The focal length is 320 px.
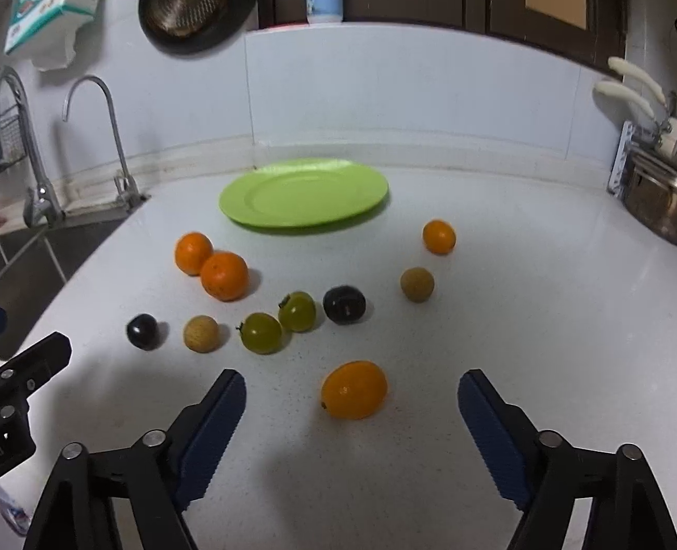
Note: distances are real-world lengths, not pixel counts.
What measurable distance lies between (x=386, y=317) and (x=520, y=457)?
181mm

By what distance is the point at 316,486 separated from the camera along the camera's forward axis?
0.462 feet

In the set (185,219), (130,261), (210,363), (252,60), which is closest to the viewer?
(210,363)

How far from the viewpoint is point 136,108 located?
460 millimetres

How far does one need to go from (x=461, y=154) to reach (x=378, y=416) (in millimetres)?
463

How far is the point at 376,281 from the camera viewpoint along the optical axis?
0.27m

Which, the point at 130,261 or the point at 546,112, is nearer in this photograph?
the point at 130,261

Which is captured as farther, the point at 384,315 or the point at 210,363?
the point at 384,315

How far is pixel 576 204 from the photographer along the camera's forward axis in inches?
16.54

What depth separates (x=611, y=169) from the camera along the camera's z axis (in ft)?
1.52

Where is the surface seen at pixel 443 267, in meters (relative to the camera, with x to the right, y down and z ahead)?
(0.097, -0.007, 0.286)

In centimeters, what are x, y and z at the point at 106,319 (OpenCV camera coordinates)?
(-22.0, 4.0, 24.4)

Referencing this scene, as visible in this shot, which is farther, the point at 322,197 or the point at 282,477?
the point at 322,197

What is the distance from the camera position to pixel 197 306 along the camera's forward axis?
0.25 meters

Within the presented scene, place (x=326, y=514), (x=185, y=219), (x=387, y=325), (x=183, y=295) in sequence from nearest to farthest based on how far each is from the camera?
(x=326, y=514), (x=387, y=325), (x=183, y=295), (x=185, y=219)

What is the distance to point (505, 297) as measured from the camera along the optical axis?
0.25 metres

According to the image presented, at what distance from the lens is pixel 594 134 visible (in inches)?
16.98

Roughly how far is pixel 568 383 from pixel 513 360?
0.05m

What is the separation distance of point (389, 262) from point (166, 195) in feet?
1.33

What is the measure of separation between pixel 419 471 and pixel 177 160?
1.957 ft

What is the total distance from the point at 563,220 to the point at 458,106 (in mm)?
247

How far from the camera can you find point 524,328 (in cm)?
22.1

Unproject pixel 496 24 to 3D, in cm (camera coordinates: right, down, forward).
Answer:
(27.7, -45.5, 39.2)
